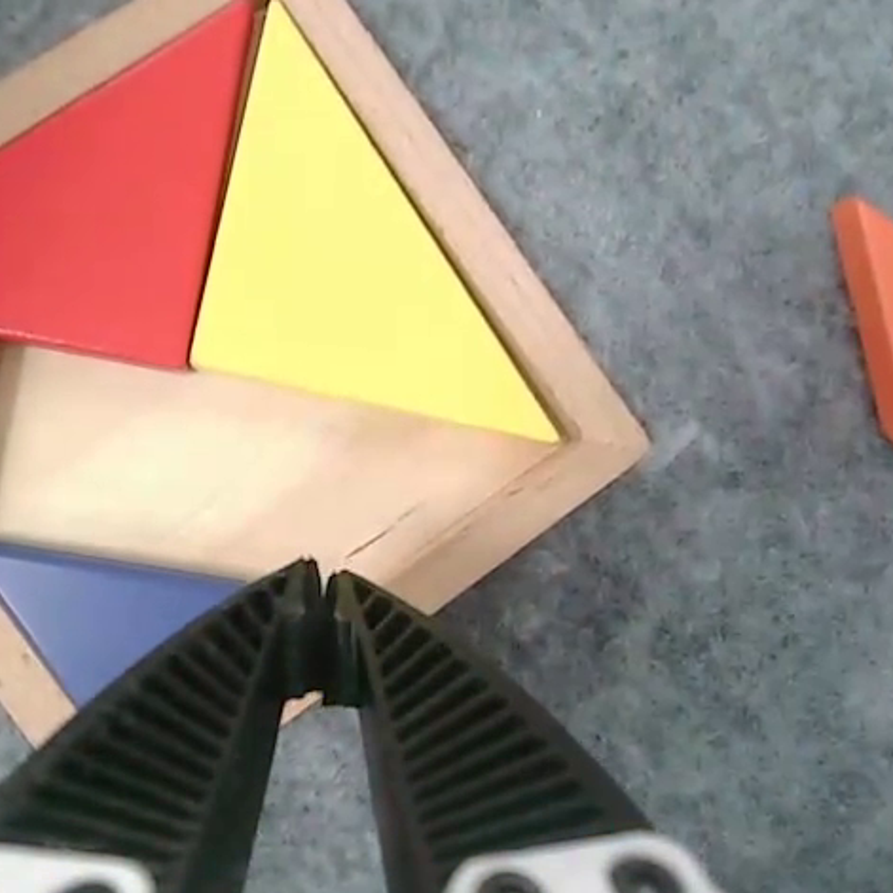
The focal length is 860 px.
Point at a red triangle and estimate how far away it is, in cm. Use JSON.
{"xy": [74, 217], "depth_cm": 15.7}
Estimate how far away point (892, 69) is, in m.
0.186
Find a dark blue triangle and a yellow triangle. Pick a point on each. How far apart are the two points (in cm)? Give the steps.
Dark blue triangle: at (105, 607), depth ≈ 15.6 cm
Yellow triangle: at (340, 266), depth ≈ 16.3 cm
Offset in the image plane ≈ 7.6 cm
Depth offset = 16.3 − 15.6 = 0.7 cm
Straight-line distance = √(offset in the image plane² + depth offset²) = √(7.6² + 0.7²) = 7.6 cm
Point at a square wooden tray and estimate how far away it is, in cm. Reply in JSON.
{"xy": [567, 442], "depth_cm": 17.0}
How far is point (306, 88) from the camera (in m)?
0.164
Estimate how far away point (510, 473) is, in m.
0.169
